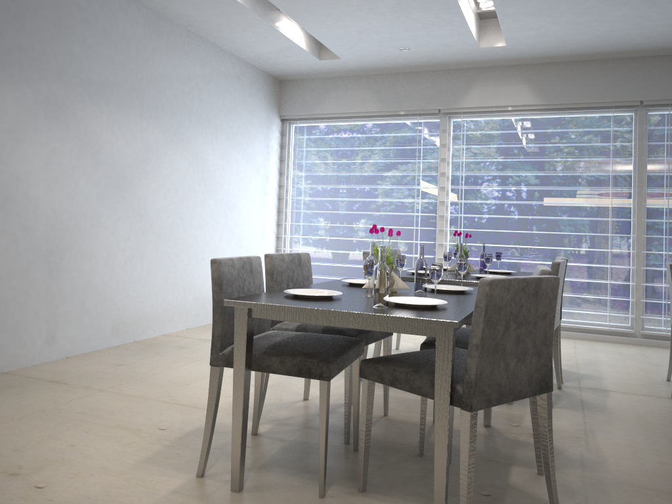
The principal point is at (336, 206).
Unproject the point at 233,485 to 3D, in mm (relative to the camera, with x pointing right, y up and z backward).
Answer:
(-338, -924, -1923)

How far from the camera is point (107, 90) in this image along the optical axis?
3.99 meters

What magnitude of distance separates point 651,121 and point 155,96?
426cm

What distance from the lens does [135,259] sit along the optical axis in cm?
429

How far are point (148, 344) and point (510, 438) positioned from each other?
8.89 ft

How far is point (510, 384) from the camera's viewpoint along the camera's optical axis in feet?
5.72

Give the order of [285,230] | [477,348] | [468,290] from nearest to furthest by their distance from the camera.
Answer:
[477,348], [468,290], [285,230]

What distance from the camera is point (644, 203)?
5.12m

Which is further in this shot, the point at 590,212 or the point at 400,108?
the point at 400,108

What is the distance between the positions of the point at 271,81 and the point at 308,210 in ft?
4.71

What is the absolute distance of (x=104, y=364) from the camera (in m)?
3.57

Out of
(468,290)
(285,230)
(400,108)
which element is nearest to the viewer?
(468,290)

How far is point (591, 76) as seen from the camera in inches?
205

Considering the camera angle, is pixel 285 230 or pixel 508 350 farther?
pixel 285 230

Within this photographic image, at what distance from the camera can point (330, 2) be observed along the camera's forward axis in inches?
163

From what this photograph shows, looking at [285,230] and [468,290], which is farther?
[285,230]

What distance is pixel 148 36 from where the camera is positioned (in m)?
4.37

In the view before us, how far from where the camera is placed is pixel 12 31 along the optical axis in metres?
3.31

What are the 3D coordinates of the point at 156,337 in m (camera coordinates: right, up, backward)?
(-1.38, -1.01, -4.47)

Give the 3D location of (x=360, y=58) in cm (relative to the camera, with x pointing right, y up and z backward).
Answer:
(23, 139, -546)

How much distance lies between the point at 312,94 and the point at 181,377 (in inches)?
145

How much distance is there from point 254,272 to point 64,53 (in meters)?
2.26

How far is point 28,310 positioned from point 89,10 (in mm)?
1956
